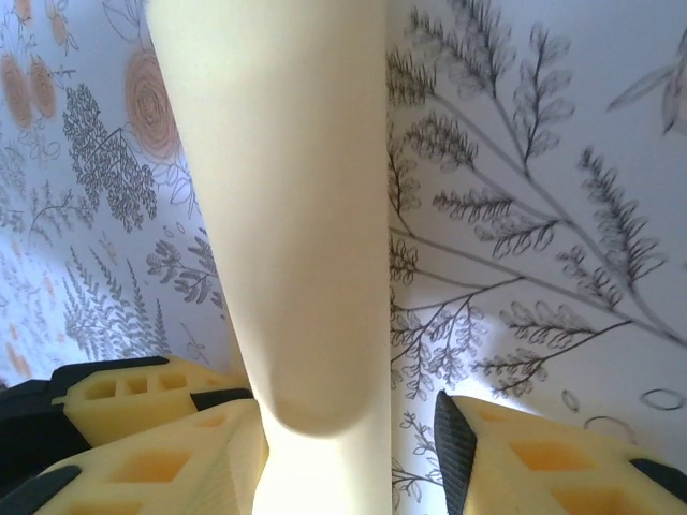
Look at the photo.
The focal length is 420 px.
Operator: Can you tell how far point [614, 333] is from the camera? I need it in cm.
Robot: 8.0 cm
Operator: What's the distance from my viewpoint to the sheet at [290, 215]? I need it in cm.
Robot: 7.9 cm
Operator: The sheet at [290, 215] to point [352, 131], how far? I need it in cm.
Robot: 1.9 cm
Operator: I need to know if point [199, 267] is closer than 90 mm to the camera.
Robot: no
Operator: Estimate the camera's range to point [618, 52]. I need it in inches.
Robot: 2.7 in
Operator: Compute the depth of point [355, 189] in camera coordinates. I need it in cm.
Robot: 8.1 cm
